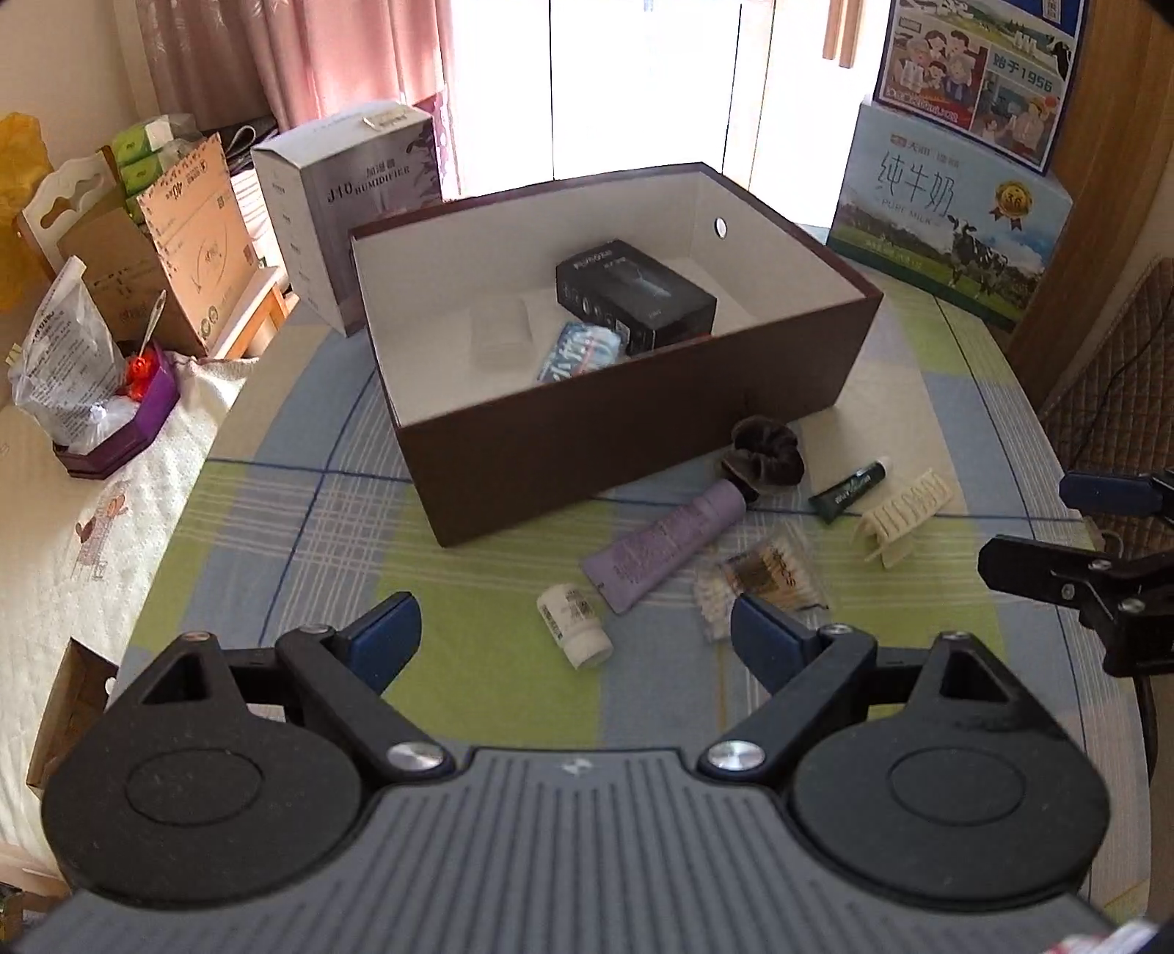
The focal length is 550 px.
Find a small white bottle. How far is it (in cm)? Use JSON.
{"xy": [574, 622], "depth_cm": 29.3}
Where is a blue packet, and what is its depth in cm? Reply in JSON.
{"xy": [580, 349], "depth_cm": 41.8}
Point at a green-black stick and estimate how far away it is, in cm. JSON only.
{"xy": [852, 489], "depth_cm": 36.3}
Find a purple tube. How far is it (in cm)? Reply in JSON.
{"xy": [672, 544], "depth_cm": 33.4}
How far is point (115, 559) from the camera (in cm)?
61.6
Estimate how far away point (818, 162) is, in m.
1.40
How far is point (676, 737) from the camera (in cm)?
27.4
